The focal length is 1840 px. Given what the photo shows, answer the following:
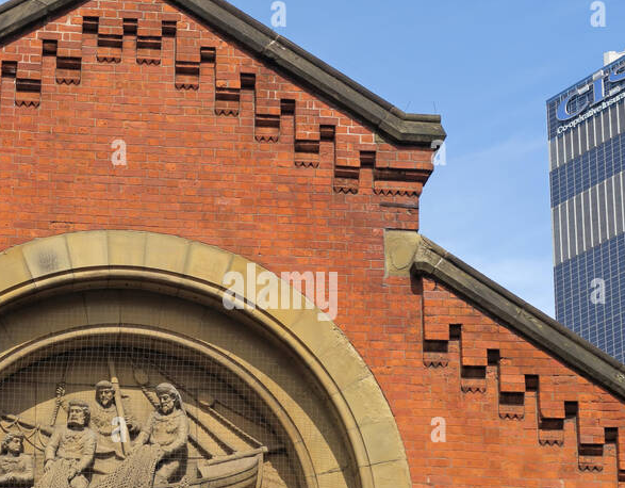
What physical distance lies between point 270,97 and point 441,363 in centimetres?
314

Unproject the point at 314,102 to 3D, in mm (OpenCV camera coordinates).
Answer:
(20, -1389, 18291)

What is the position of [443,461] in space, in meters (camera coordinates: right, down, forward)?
(1.22, 2.03, 17.11)

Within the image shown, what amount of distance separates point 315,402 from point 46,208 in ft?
10.3

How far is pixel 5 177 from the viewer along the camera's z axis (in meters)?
17.6

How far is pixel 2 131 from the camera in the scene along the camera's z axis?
1775cm

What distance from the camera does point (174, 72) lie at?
60.0ft

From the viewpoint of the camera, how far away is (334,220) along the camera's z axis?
18.0 metres

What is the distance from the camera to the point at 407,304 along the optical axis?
17669 mm

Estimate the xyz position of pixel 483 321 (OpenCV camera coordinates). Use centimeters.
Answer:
(163, 73, 1755)

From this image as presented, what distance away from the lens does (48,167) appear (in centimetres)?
1766

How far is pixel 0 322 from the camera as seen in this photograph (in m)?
17.3

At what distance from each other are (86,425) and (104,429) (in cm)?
19

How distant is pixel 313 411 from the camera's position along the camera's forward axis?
17552 mm

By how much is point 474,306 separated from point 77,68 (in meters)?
4.51

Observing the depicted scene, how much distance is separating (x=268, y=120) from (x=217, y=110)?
518 millimetres

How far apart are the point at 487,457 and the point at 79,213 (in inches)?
177

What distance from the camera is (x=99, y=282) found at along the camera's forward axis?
1739 centimetres
